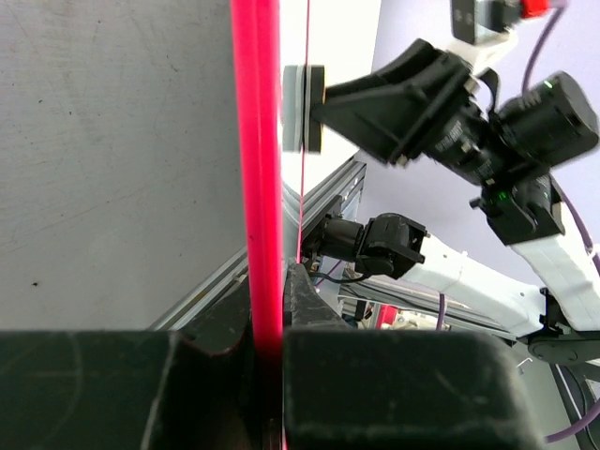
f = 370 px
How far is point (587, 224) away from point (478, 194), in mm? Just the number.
195
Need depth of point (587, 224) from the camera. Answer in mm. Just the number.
682
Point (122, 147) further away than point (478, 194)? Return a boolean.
false
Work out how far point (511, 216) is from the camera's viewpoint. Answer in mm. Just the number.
370
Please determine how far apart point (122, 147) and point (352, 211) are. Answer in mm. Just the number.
656
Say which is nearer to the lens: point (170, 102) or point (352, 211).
point (170, 102)
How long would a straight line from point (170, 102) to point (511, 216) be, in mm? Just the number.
338
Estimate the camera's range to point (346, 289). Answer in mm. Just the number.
890
